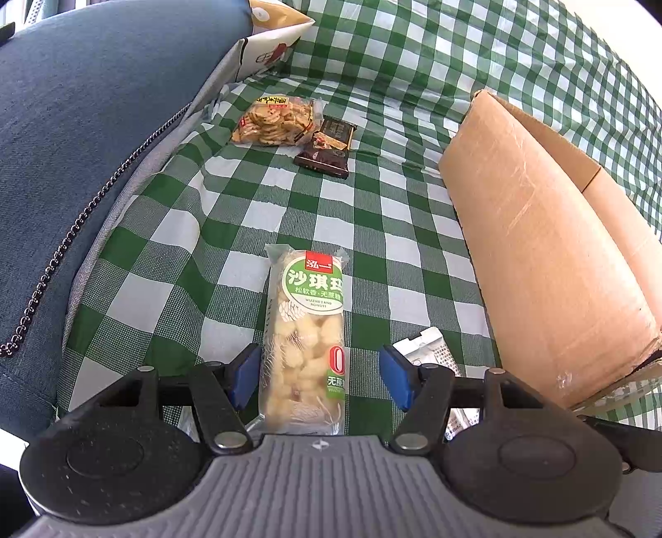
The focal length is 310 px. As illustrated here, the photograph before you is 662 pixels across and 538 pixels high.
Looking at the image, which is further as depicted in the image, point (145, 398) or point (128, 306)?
point (128, 306)

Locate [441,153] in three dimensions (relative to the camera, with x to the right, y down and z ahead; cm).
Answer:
(17.7, -18.5, 41.1)

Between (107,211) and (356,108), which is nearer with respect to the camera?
(107,211)

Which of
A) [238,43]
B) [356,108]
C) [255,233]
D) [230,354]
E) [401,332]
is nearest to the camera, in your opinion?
[230,354]

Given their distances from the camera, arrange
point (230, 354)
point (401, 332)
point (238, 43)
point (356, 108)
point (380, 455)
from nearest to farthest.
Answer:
point (380, 455) < point (230, 354) < point (401, 332) < point (238, 43) < point (356, 108)

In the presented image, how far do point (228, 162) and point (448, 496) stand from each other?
30.6 cm

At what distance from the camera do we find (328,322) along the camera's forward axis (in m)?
0.15

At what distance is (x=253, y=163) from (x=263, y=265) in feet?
0.43

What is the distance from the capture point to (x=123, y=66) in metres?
0.15

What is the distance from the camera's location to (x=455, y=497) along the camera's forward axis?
0.04 metres

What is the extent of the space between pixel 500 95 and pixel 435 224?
16.51 inches

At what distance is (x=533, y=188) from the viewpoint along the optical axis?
20.1cm

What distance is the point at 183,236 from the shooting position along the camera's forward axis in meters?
0.19

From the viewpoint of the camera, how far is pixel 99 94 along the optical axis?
13.2cm

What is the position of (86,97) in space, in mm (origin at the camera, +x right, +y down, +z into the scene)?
(-146, -111, 122)

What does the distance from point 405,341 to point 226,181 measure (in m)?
0.20

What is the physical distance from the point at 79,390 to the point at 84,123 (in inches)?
6.07

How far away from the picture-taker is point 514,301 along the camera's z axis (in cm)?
21.3

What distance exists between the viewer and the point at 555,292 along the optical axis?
0.17 metres

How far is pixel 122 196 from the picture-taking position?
191 millimetres

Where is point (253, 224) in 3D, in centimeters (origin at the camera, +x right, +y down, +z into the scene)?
(-5.5, -4.1, 23.5)

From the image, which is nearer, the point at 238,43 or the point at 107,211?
the point at 107,211

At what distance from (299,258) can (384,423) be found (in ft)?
0.36
